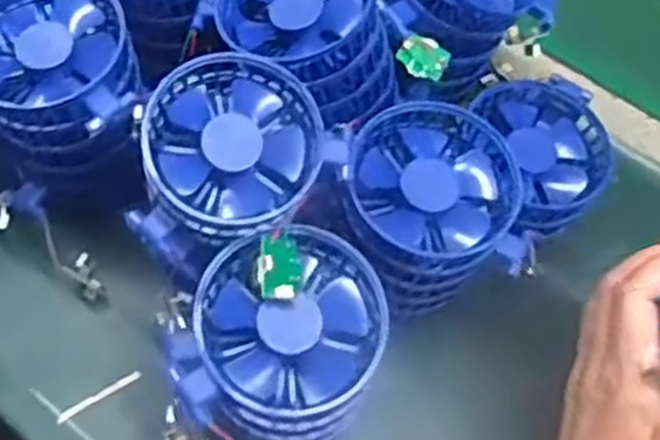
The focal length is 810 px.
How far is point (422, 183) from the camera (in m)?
0.428
